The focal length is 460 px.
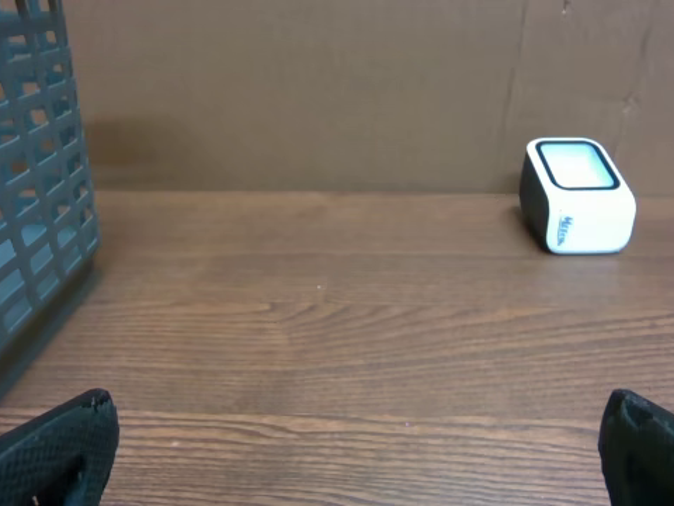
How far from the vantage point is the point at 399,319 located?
0.386 metres

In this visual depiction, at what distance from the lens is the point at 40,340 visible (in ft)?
1.185

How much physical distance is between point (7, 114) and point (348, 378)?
0.282 m

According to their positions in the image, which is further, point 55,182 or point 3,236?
point 55,182

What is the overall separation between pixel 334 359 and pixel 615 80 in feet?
1.569

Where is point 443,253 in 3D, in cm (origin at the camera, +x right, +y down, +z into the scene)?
(11.2, 0.1, 47.7)

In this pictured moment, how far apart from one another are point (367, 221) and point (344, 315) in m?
0.182

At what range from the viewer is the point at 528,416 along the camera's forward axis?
0.968 feet

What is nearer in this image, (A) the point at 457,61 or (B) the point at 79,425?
(B) the point at 79,425

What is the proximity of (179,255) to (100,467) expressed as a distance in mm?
410

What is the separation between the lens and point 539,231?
0.486m

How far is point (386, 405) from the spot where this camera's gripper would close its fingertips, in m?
0.226

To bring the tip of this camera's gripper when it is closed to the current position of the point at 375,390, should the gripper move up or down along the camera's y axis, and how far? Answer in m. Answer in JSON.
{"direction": "down", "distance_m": 0.062}

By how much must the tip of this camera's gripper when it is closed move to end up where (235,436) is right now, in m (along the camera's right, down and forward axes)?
(-0.066, 0.081, 0.193)

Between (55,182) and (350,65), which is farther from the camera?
(350,65)

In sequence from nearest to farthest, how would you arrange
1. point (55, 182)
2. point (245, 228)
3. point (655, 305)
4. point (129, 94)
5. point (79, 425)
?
point (79, 425) → point (55, 182) → point (655, 305) → point (245, 228) → point (129, 94)

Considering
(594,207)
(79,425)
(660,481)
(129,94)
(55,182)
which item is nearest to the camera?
(660,481)

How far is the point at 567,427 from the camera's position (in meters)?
0.286

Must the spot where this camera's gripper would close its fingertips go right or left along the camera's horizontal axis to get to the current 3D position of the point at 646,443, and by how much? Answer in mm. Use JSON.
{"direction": "right", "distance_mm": 48}

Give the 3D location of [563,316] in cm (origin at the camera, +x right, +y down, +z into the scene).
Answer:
(19.5, 5.5, 38.3)

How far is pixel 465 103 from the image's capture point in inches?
22.05

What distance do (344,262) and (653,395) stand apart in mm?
281

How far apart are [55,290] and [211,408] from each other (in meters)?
0.164

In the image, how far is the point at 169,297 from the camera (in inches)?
16.47

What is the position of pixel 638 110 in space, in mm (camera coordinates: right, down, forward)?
(371, -175, 544)

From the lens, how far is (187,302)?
0.412 metres

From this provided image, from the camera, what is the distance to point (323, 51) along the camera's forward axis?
54.8 cm
